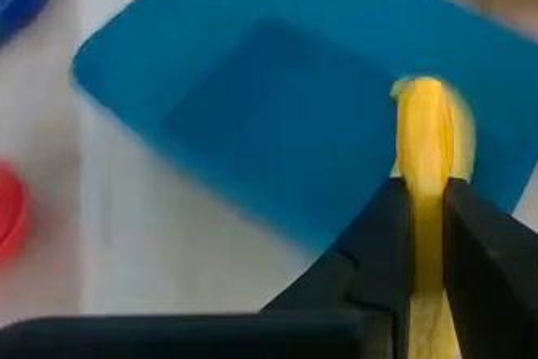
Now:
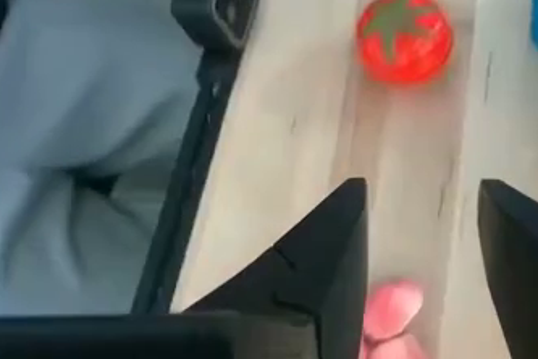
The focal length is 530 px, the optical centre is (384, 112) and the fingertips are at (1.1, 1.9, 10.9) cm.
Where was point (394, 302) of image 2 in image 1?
out of view
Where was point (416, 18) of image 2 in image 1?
out of view
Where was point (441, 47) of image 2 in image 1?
[3, 212]
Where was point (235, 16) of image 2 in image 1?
out of view
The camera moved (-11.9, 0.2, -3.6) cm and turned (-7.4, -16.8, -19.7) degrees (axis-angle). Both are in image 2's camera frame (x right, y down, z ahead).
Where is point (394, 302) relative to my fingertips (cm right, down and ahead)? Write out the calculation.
In image 1: out of view, so can't triangulate
Depth ≈ 25.2 cm
Right of the camera = (x - centre x) × depth / focal length = (394 - 384) × 25.2 / 530 = 0.5 cm
Down from the camera = (y - centre y) × depth / focal length = (302 - 112) × 25.2 / 530 = 9.0 cm
From the fingertips = (right, down, depth) - fingertips = (0.5, 9.0, 25.2) - (1.1, 1.9, 10.9) = (-0.6, 7.1, 14.3) cm
Between the fingers? no
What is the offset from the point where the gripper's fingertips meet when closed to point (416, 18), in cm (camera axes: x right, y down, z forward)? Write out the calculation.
In image 1: out of view, so can't triangulate
Depth ≈ 27.7 cm
Right of the camera = (x - centre x) × depth / focal length = (416 - 384) × 27.7 / 530 = 1.7 cm
Down from the camera = (y - centre y) × depth / focal length = (18 - 112) × 27.7 / 530 = -4.9 cm
From the fingertips = (right, down, depth) - fingertips = (1.7, -4.9, 27.7) - (1.1, 1.9, 10.9) = (0.6, -6.8, 16.8) cm
Between the fingers? no
